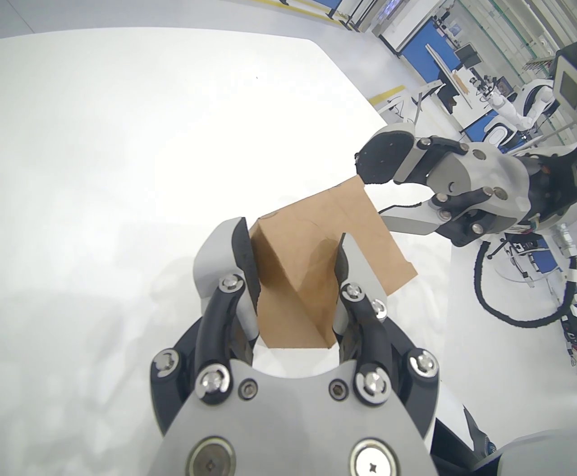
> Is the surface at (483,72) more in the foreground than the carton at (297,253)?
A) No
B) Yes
A
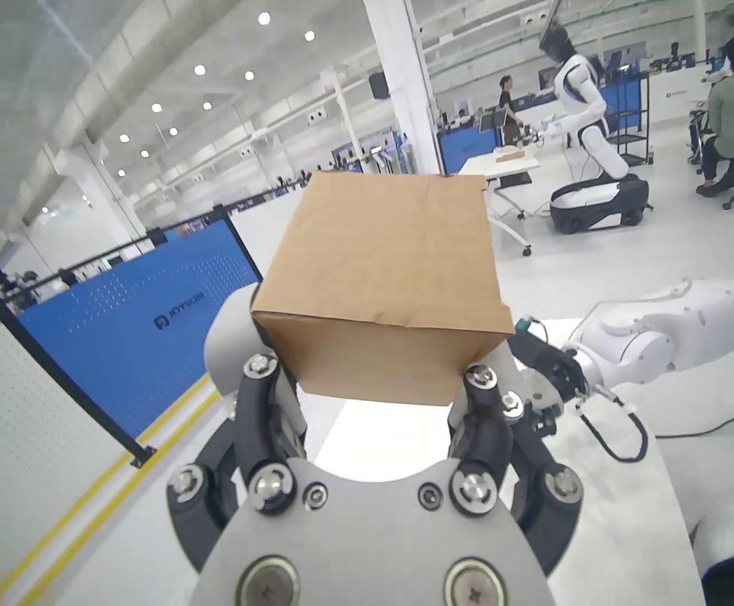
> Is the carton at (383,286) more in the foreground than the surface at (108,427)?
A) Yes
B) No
A
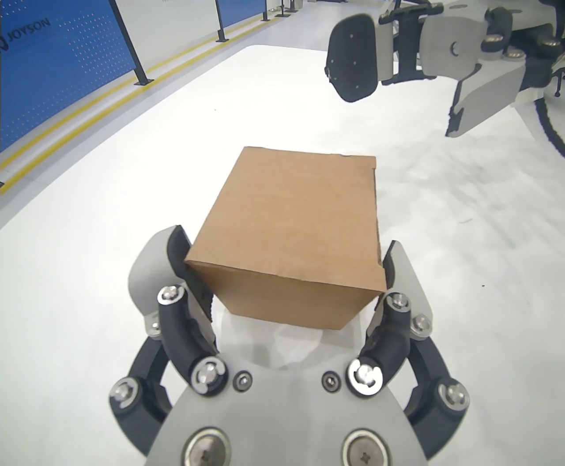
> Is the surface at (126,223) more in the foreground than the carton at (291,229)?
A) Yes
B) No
B
